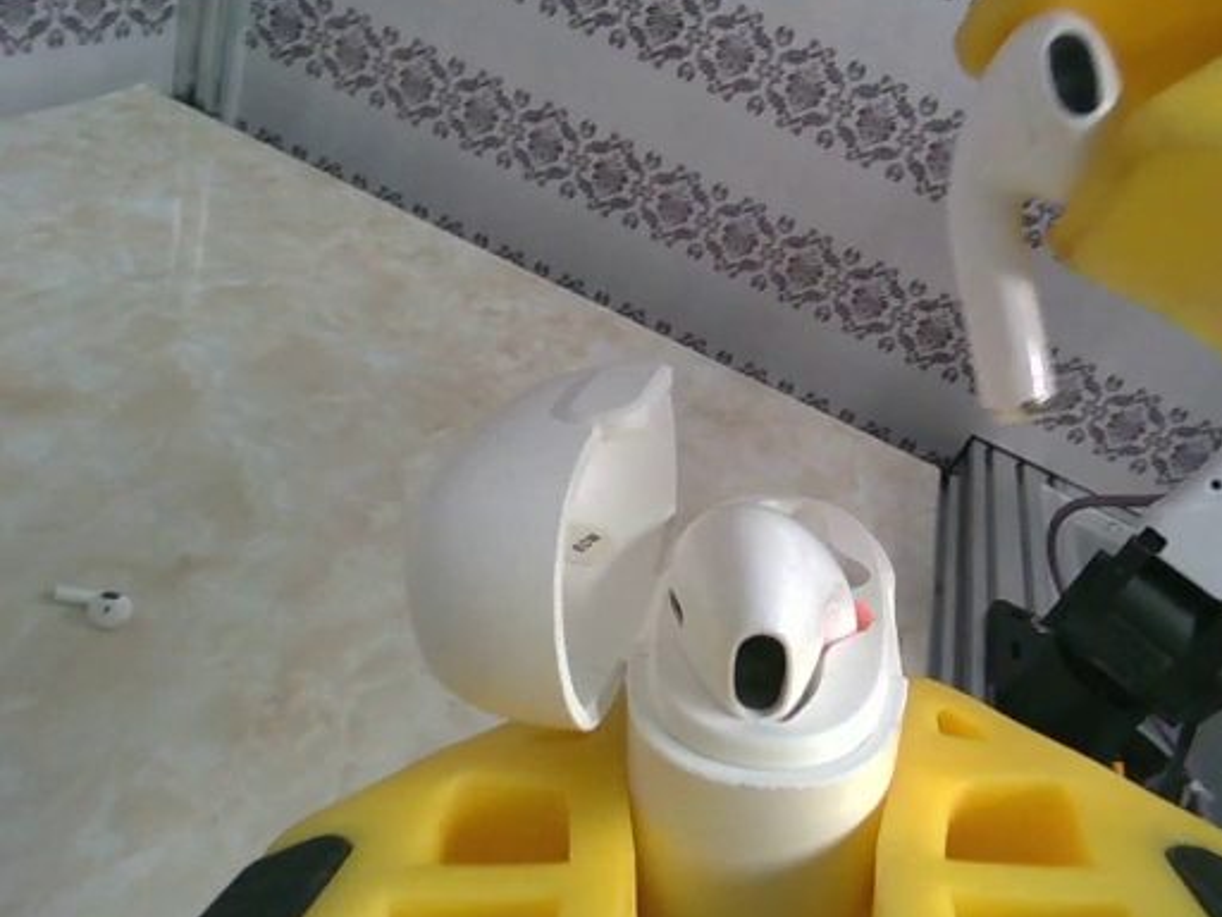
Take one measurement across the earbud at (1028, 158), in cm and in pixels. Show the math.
True size: about 3.1 cm
Endpoints: (977, 392), (1060, 12)
Apparent size = sqrt((1060 - 977)^2 + (392 - 12)^2) = 389 px
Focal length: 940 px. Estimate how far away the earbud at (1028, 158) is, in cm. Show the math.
Depth = focal length * true size / apparent size = 940 * 3.1 / 389 = 7.5 cm
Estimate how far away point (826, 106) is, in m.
0.71
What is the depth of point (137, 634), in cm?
38.1
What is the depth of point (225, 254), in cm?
61.0
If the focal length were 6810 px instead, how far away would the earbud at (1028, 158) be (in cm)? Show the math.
Depth = focal length * true size / apparent size = 6810 * 3.1 / 389 = 54.3 cm
